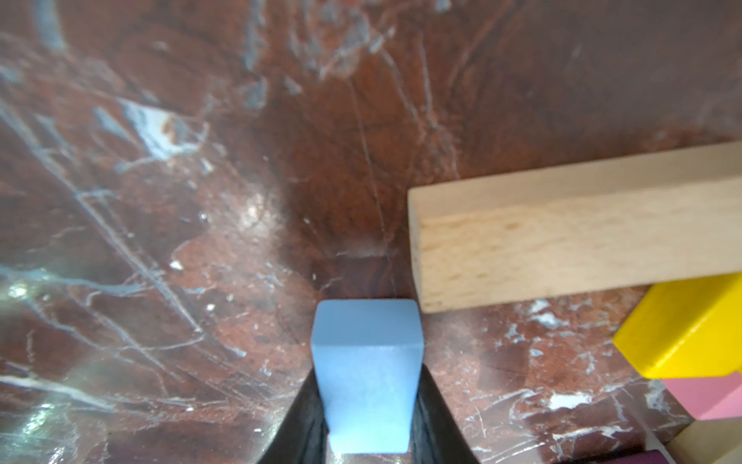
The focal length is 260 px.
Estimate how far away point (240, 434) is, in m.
0.120
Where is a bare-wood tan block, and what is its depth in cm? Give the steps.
Pixel: (561, 240)
Edges: (571, 164), (588, 291)
Size in pixels = √((588 - 571)² + (291 - 164)²) = 128 px
Real size ≈ 2.7 cm
Distance from the camera = focal length · real size / size in pixels = 260 · 2.7 / 128 = 5.5 cm
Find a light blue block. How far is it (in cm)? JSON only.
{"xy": [367, 353], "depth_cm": 6.7}
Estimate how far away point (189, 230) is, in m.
0.063
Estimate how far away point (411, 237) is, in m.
0.063
